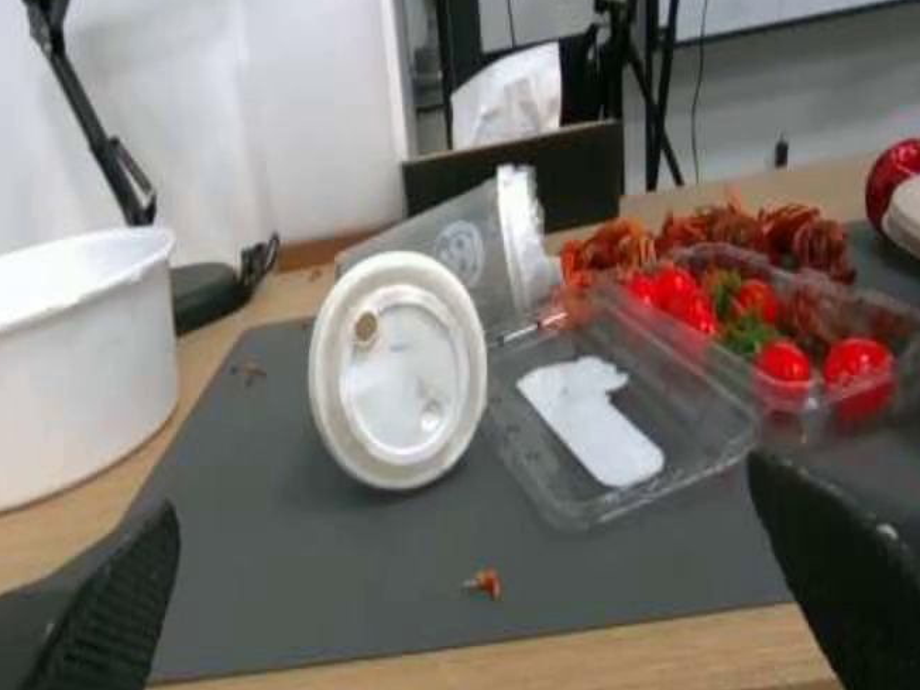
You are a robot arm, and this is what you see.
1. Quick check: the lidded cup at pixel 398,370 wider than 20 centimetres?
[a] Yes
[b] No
b
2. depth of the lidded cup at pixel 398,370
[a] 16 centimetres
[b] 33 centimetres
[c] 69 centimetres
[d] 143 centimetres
b
